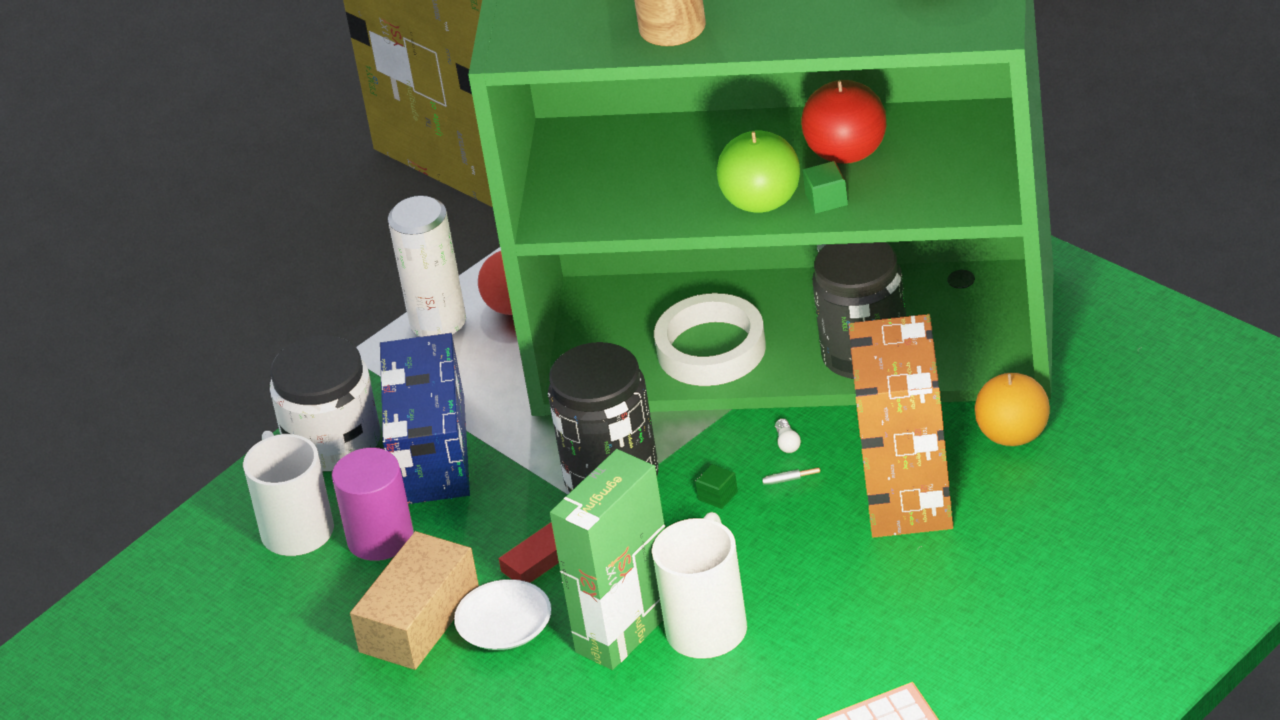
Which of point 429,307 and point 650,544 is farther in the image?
point 429,307

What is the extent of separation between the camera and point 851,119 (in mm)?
3696

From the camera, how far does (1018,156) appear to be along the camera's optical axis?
3601 mm

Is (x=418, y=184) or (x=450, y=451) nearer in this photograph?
(x=450, y=451)

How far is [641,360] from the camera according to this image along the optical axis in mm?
3864

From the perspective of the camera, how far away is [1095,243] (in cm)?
536.5

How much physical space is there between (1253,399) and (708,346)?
0.493 meters

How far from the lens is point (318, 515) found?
3731 mm

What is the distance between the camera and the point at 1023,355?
3.807 metres

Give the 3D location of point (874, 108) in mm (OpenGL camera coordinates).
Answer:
(203, 218, -3707)

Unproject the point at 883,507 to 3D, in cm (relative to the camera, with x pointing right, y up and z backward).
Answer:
(20.8, -12.6, -365.0)

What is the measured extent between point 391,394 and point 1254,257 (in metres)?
1.832

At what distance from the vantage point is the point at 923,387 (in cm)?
356.5

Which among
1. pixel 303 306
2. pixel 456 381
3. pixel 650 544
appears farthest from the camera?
pixel 303 306

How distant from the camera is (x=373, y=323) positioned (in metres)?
5.418

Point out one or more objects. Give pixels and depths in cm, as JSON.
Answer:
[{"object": "bulb", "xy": [787, 437], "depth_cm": 375.5}, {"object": "box", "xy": [901, 425], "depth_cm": 358.9}]

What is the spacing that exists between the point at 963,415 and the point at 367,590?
548 millimetres

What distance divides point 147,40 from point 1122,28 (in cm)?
134.9
